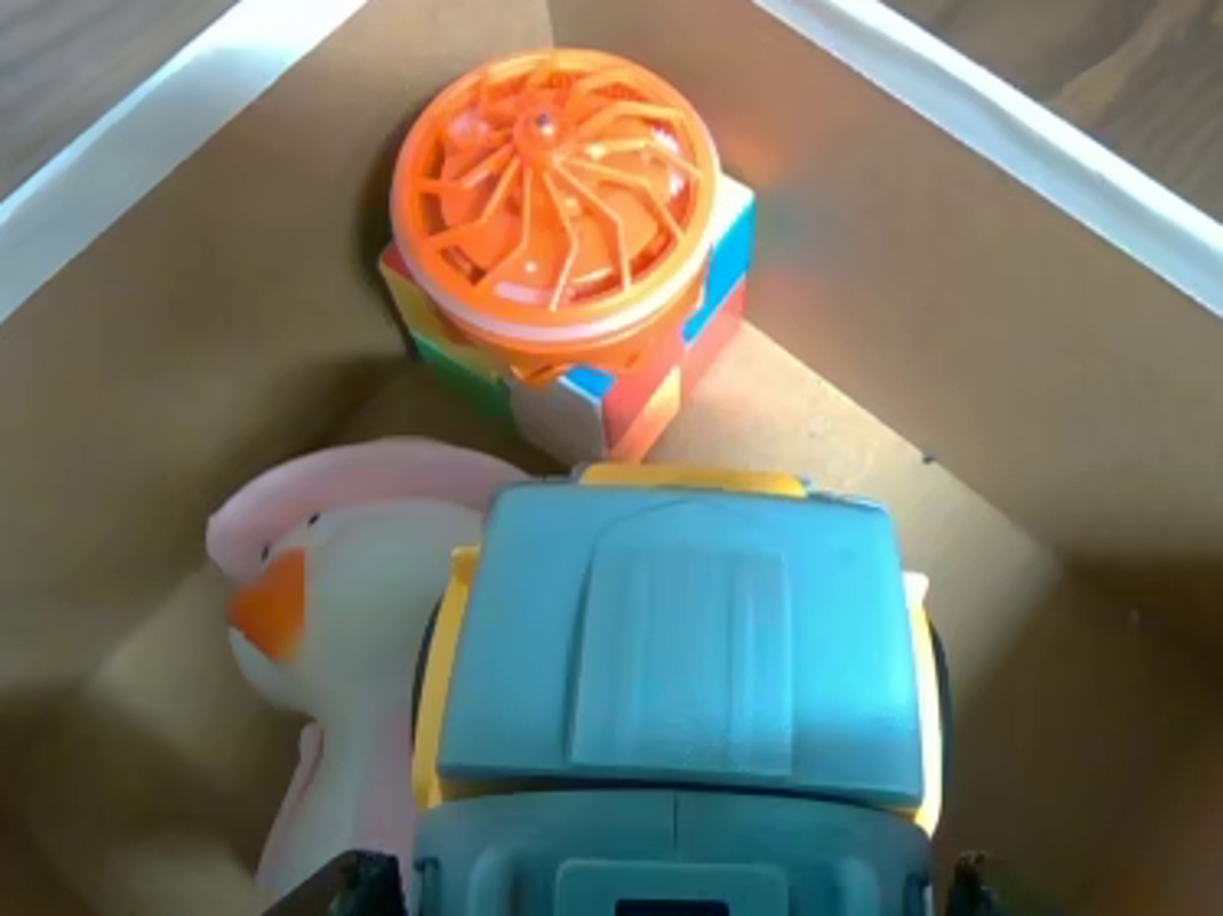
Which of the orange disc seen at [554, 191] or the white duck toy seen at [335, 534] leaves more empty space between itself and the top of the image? the white duck toy
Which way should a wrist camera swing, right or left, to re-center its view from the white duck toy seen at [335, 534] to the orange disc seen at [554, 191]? right
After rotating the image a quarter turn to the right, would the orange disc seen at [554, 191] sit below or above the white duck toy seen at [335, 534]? below
